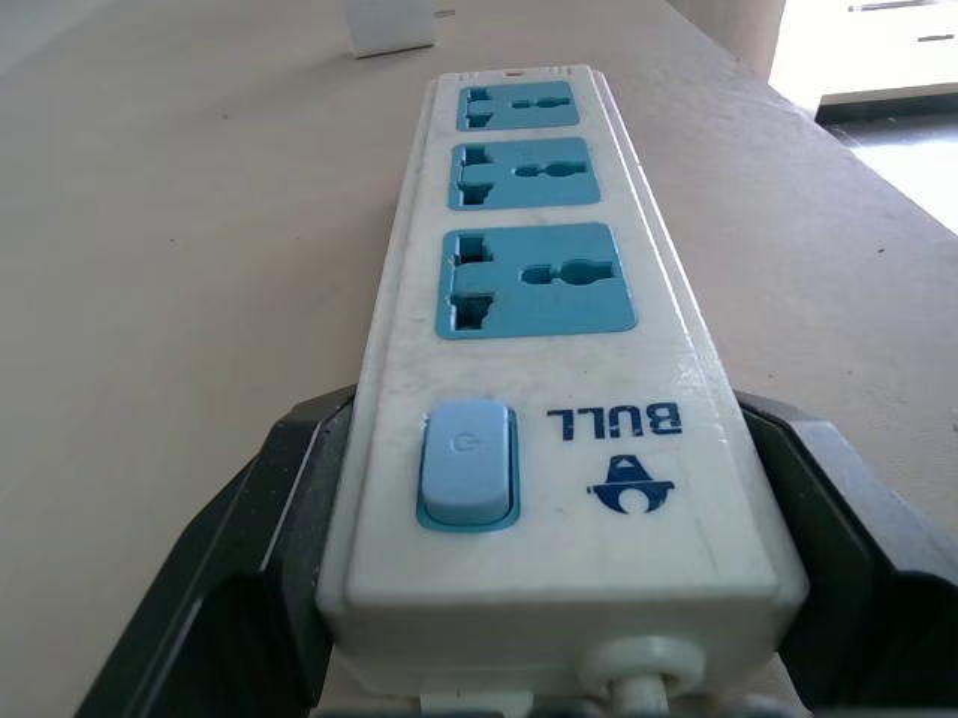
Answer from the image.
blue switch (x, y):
x=469, y=462
